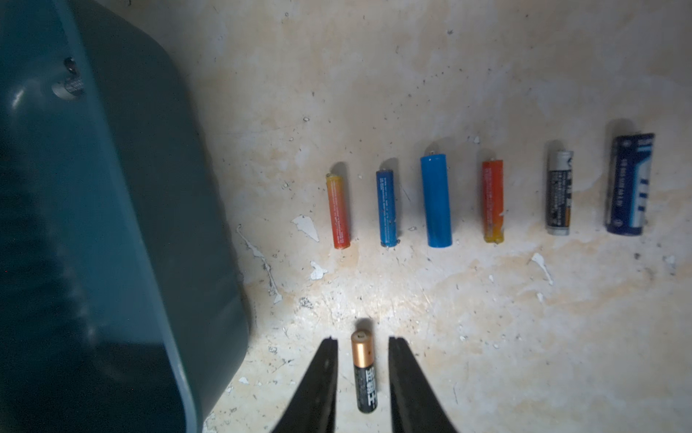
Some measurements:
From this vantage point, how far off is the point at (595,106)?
approximately 125 mm

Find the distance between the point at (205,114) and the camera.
approximately 161 mm

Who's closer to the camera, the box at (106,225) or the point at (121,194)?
the point at (121,194)

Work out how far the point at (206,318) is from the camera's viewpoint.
approximately 134 mm

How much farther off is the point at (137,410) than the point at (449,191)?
approximately 40 mm

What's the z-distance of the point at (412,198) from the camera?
approximately 148 mm

